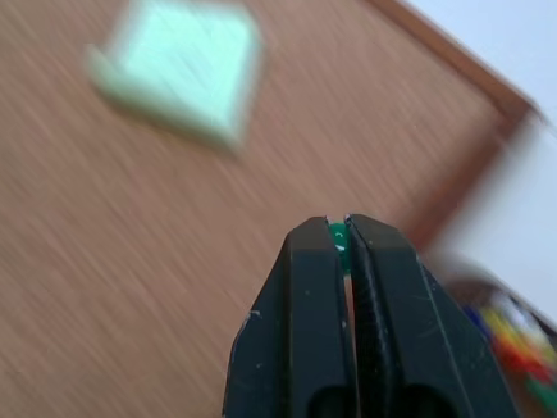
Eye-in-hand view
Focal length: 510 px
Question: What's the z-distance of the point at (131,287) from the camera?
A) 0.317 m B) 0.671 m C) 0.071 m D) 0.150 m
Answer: D

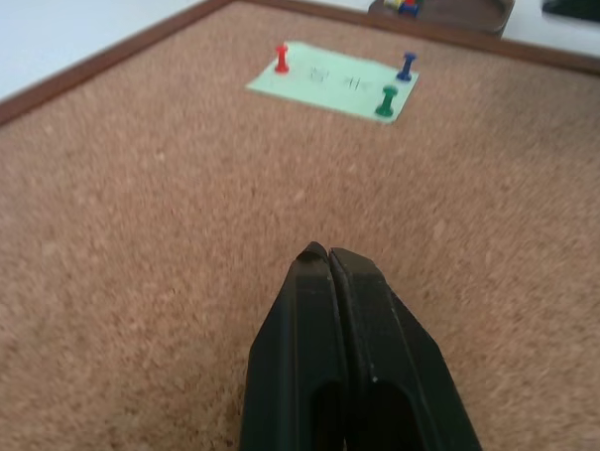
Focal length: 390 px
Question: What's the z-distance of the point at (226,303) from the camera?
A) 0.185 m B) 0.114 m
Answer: B

